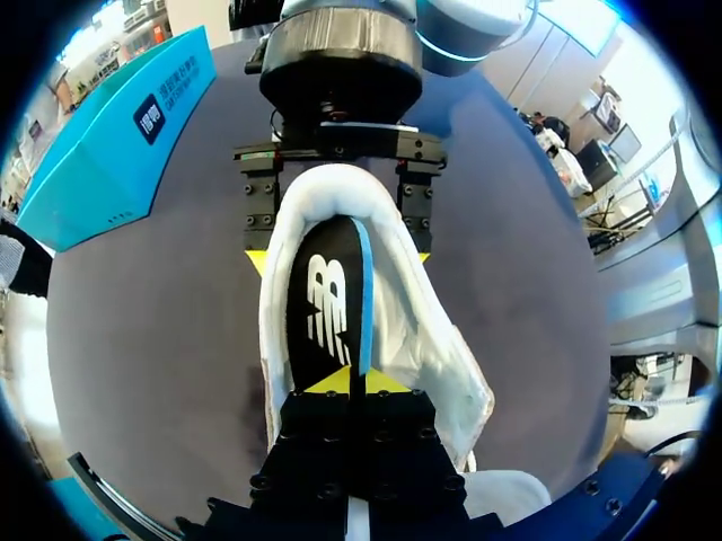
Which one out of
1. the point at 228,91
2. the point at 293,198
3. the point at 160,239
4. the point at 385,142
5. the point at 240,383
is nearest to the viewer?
the point at 293,198

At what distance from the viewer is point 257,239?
0.458 feet

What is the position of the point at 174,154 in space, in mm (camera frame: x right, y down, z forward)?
(-252, -166, 221)

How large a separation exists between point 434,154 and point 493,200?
0.575ft

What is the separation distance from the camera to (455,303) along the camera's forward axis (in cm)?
20.4

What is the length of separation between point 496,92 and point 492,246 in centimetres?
47.0

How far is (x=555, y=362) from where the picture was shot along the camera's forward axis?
198 mm

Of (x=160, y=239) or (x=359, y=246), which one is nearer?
(x=359, y=246)

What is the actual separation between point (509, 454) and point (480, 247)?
0.233m

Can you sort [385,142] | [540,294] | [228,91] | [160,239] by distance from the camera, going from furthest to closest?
[228,91], [540,294], [160,239], [385,142]

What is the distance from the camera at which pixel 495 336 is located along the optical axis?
0.199m

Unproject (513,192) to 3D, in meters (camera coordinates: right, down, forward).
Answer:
(0.210, -0.114, 0.260)

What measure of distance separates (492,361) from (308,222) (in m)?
0.202

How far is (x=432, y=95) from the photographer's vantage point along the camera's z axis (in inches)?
12.14

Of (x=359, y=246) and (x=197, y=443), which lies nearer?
(x=359, y=246)

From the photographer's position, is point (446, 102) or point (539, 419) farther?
point (446, 102)

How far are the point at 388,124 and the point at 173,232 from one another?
9.00 inches

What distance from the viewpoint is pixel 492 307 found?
0.207m

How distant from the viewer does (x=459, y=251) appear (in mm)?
220

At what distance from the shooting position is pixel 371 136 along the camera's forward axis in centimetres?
11.8

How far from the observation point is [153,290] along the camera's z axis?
0.172 metres

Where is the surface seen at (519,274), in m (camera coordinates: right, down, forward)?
(0.179, -0.002, 0.223)
